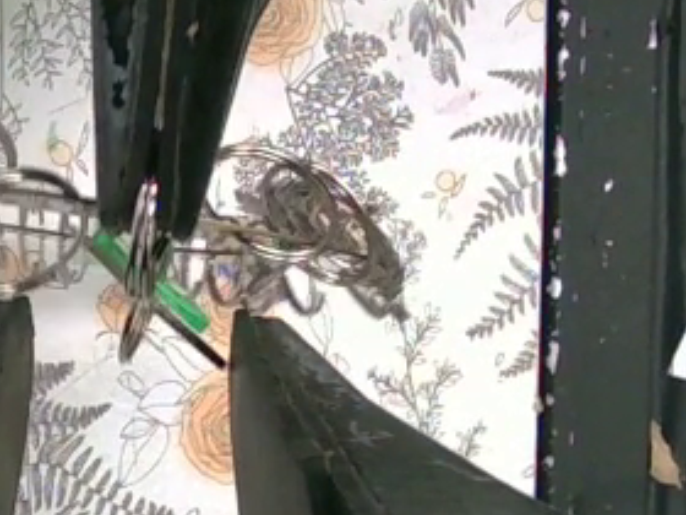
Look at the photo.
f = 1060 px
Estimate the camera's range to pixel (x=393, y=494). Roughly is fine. around 9 centimeters
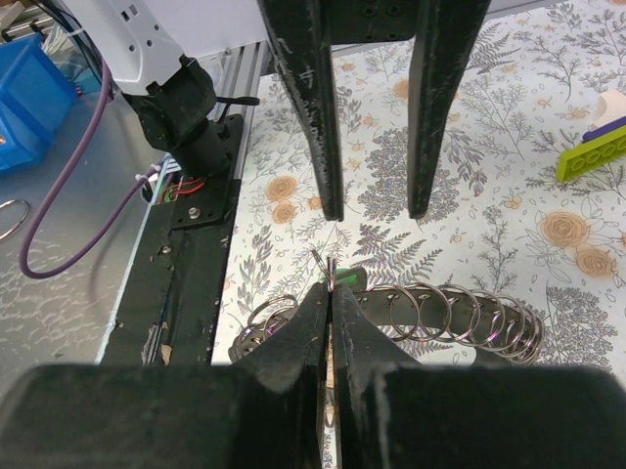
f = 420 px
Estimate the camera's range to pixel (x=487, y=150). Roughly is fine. around 45 centimeters
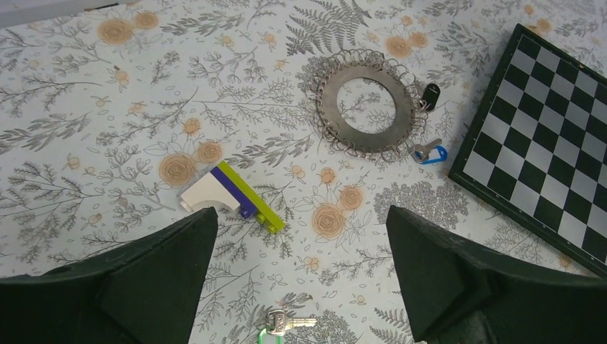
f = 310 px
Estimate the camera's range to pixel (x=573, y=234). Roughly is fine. around 39 centimeters
